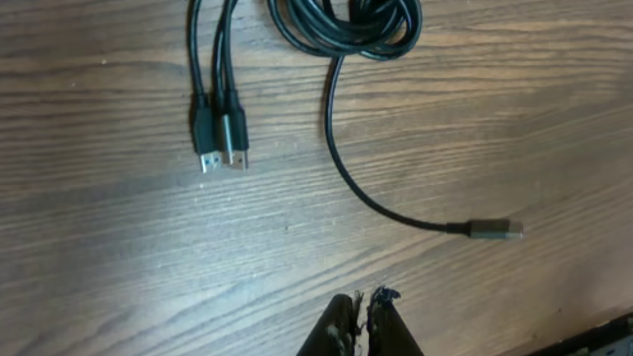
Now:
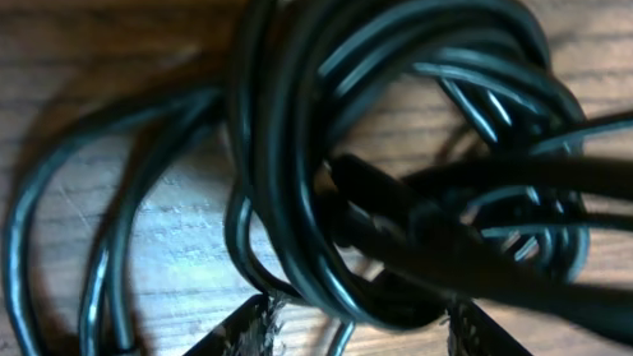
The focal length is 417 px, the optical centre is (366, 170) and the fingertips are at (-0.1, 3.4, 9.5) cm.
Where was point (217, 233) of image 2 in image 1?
[262, 32]
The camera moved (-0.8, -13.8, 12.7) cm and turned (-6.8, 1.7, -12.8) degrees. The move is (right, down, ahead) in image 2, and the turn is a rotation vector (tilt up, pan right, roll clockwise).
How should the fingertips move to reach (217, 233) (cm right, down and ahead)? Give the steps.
In image 1: (262, 32)
Lens distortion: small
Corrected for the turn = (262, 32) rotated by (6.8, -1.7, 12.8) degrees = (284, -49)
Disparity in y = -49 - 233 = -282 px
Pixels from centre = -49 - 170 = -219 px
Depth = (focal length × move down - pixels from centre × move ahead) / disparity = (417 × (-13.8) - (-219) × 12.7) / (-282) = (-5754.6 - (-2781.3)) / (-282) = -2973.3 / (-282) = 10.5 cm
Right of the camera = (x - centre x) × depth / focal length = (217 - 366) × 10.5 / 417 = -3.8 cm
Down from the camera = (y - centre y) × depth / focal length = (233 - 170) × 10.5 / 417 = 1.6 cm
Offset = (right, down, depth) - fingertips = (-3.8, 1.6, 10.5) - (-0.1, 3.4, 9.5) = (-3.7, -1.8, 1.0) cm
Would closing now pinch that exact spot? no
